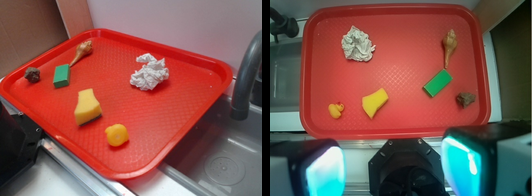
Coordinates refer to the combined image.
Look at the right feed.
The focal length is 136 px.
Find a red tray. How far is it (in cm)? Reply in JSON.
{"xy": [405, 122], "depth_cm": 28.8}
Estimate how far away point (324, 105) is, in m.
0.289
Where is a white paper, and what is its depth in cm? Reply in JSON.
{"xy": [357, 44], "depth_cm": 28.6}
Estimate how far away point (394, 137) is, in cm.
27.2
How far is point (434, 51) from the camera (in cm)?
30.4
